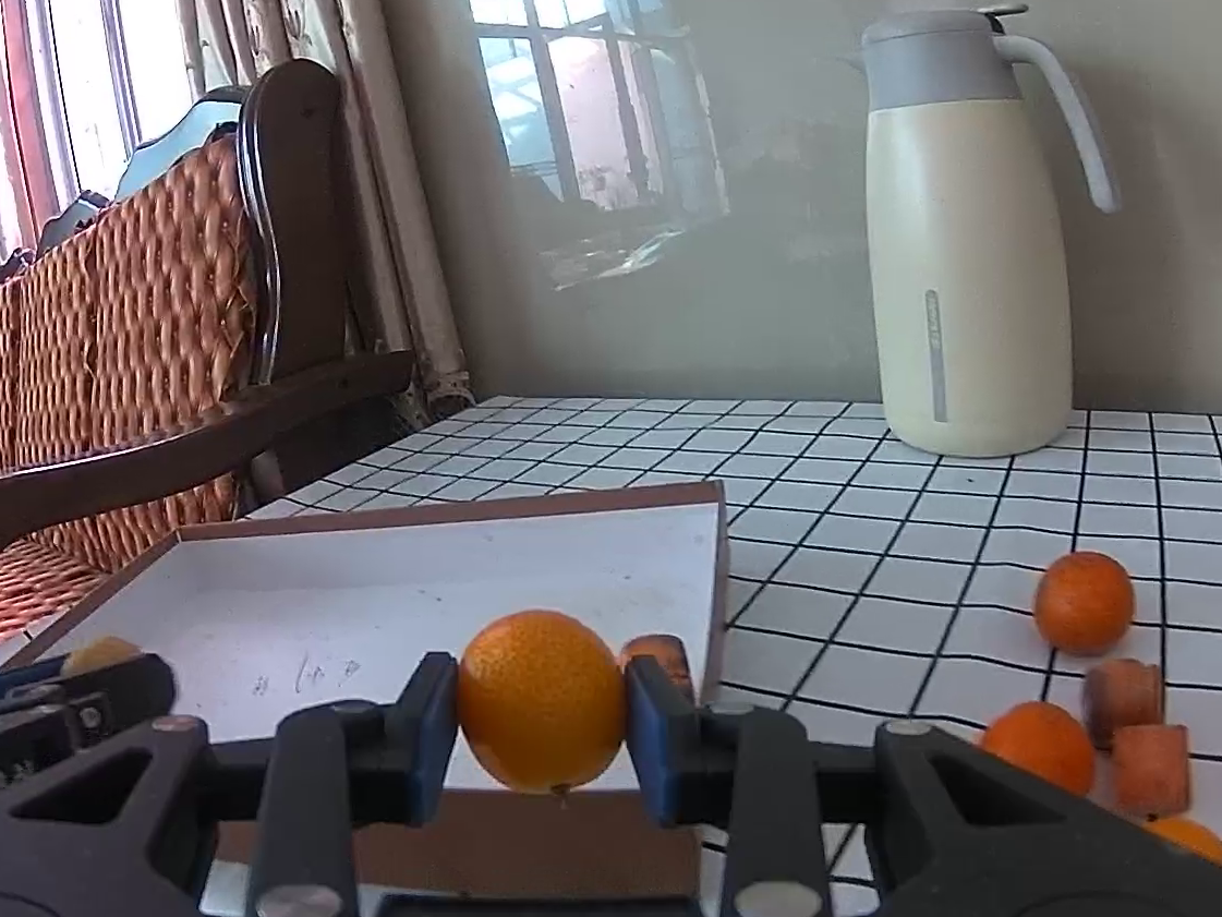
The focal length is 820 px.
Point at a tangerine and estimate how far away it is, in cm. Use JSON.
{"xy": [540, 683], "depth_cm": 12.2}
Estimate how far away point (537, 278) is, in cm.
79.7
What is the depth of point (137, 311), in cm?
93.5
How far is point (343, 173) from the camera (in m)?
0.813
